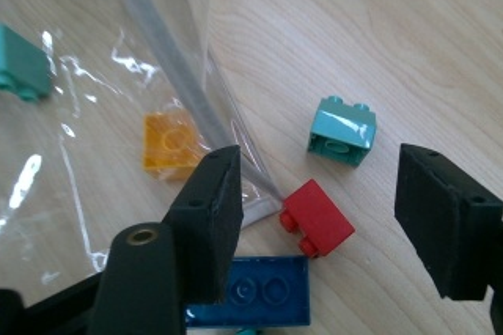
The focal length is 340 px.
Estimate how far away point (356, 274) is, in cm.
17.9
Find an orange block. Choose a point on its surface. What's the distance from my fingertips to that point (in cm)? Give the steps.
Where the fingertips would meet: at (317, 166), depth ≈ 11.2 cm
Orange block: at (173, 151), depth ≈ 17.3 cm
Ahead = object depth - fingertip depth = 17.3 - 11.2 = 6.1 cm
Right of the fingertips ≈ -6.8 cm
Down from the fingertips ≈ -0.4 cm
Distance = sqrt(ahead^2 + right^2 + down^2) = sqrt(6.1^2 + (-6.8)^2 + (-0.4)^2) = 9.1 cm
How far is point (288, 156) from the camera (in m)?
0.200
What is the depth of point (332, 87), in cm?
21.5
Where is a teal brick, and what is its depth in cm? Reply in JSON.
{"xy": [0, 57], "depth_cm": 17.7}
